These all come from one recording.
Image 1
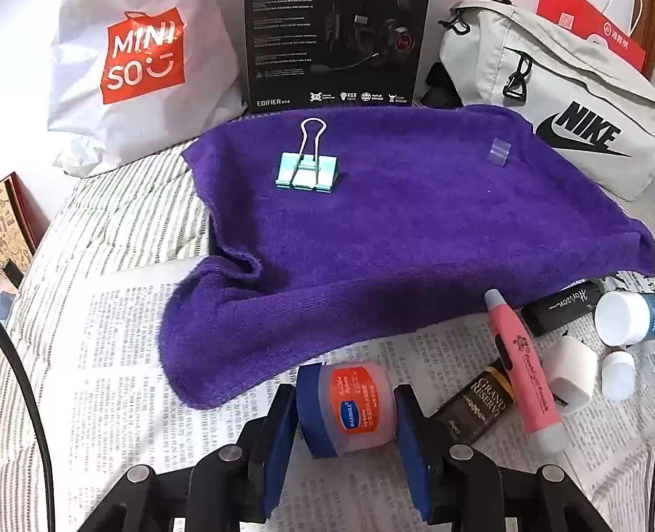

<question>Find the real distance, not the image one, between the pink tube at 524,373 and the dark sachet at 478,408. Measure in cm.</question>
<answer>2.6</answer>
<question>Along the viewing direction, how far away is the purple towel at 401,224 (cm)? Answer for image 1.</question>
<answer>20.1</answer>
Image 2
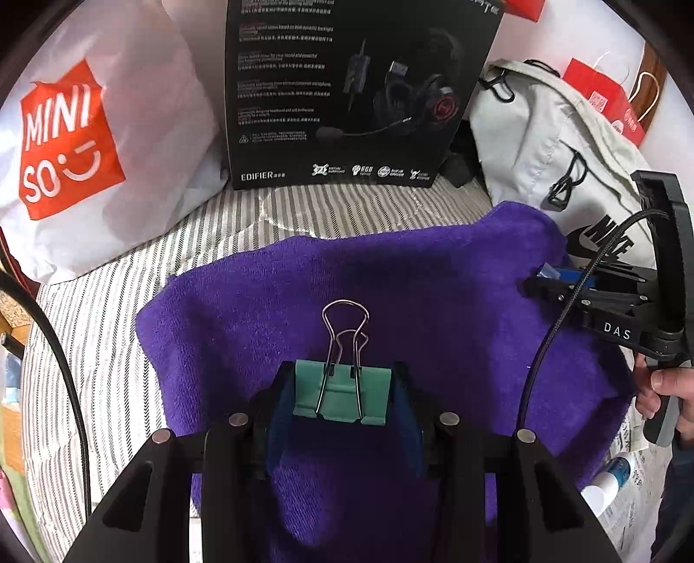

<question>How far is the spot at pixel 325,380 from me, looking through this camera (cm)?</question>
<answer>11.2</answer>
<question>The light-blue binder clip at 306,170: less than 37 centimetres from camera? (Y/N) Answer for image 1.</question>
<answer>Y.</answer>
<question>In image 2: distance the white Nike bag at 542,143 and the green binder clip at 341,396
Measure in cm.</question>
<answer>28.0</answer>
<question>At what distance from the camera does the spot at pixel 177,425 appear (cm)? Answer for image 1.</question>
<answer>11.7</answer>
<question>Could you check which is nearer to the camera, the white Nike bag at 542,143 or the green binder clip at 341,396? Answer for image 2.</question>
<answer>green binder clip</answer>
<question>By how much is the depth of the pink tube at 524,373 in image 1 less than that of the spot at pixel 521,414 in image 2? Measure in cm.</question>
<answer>2.8</answer>
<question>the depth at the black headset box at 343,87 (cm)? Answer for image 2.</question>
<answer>15.4</answer>
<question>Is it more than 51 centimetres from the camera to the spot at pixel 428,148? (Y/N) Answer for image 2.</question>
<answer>N.</answer>
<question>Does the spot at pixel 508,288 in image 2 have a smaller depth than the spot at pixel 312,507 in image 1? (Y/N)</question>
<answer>N.</answer>
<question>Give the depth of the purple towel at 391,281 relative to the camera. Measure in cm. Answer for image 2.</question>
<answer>17.0</answer>
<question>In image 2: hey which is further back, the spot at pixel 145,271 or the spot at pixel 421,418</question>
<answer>spot at pixel 145,271</answer>
